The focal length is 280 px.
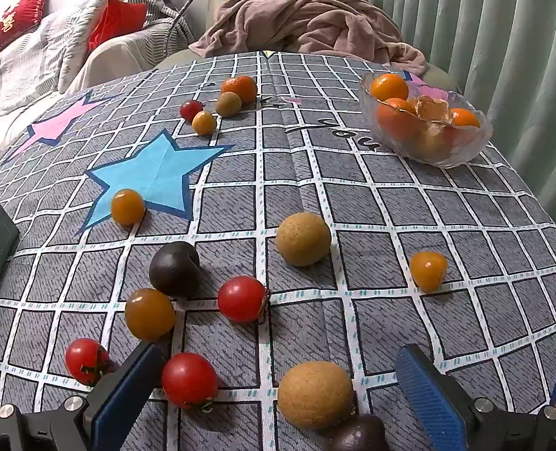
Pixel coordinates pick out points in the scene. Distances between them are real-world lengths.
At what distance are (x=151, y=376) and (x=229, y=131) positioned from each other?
209 millimetres

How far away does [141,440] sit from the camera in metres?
0.078

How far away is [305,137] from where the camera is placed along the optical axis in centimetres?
22.8

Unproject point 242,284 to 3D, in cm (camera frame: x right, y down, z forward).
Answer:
(-1.5, 2.4, 11.3)

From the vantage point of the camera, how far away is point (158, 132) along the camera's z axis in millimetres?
249

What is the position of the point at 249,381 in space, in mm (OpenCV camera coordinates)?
(-12, 62, 99)

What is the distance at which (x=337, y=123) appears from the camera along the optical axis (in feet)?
0.836

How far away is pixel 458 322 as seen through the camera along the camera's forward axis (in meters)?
0.115

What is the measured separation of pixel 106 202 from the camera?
7.03 inches

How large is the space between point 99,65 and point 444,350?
1029 millimetres

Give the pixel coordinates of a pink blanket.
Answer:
[302, 24]

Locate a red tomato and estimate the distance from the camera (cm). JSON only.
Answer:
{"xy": [189, 379], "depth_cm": 8.3}

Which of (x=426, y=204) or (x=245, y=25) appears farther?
(x=245, y=25)

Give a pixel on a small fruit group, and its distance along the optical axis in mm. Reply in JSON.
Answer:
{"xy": [230, 101], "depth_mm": 252}

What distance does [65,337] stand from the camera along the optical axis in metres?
0.106

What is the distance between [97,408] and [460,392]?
0.110m

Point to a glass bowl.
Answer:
(463, 148)

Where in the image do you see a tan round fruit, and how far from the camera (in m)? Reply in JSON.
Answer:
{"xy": [314, 395], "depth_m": 0.078}

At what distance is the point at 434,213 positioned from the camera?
6.69 inches

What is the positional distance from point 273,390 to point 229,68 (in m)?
0.465

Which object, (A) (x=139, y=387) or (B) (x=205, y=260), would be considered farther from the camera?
(B) (x=205, y=260)

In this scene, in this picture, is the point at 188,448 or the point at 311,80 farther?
the point at 311,80
